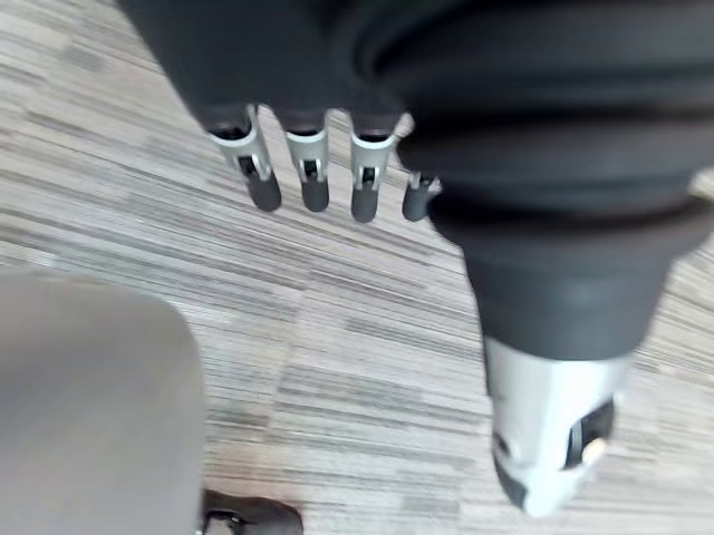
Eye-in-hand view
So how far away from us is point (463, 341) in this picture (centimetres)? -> 71.1
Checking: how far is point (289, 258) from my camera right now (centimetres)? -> 61.8
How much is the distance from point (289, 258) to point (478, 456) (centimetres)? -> 54.7
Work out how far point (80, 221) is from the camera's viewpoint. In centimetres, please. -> 52.4
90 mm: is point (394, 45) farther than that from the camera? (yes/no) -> no
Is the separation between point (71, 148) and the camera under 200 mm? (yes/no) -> no
